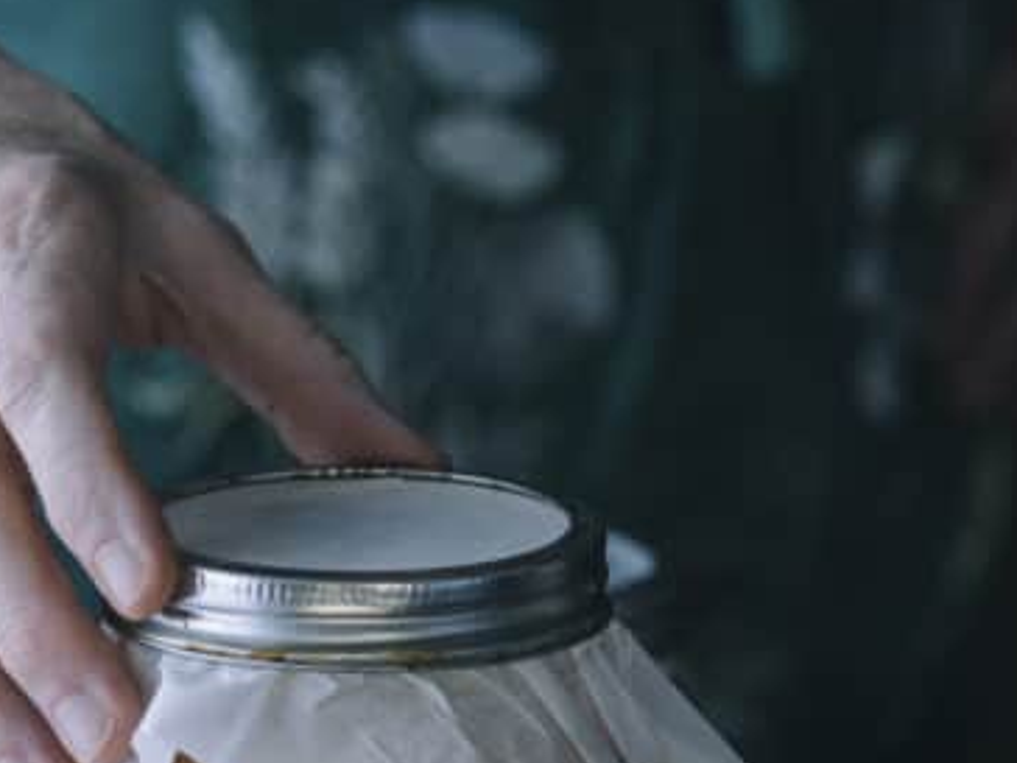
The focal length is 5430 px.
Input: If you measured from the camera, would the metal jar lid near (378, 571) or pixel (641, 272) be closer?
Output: That would be the metal jar lid near (378, 571).
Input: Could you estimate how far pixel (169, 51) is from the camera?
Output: The depth is 1.4 m.
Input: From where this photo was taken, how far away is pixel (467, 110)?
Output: Roughly 1.5 m from the viewpoint.
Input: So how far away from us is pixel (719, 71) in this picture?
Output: The camera is 1.5 m from pixel (719, 71).
